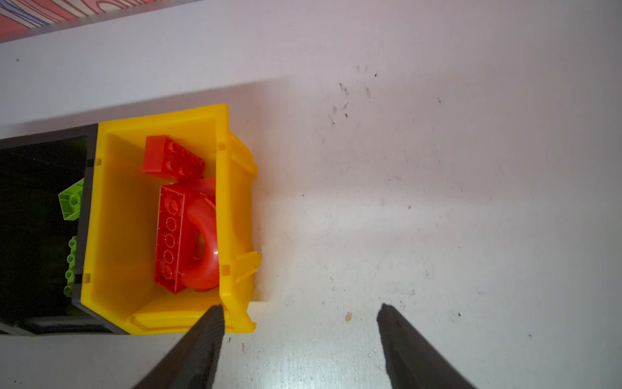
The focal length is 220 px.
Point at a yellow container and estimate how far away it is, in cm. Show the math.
Pixel: (121, 293)
Edges: (167, 113), (171, 332)
Size in pixels = √((171 − 167)² + (332 − 113)²) = 219 px
Actual size ≈ 18.3 cm
Distance from the camera = focal length × actual size ÷ size in pixels = 220 × 18.3 ÷ 219 = 18.4 cm
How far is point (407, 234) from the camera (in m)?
0.215
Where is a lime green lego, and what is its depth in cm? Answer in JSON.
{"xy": [70, 197], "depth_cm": 24.7}
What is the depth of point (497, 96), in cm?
22.3
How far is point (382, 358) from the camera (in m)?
0.201
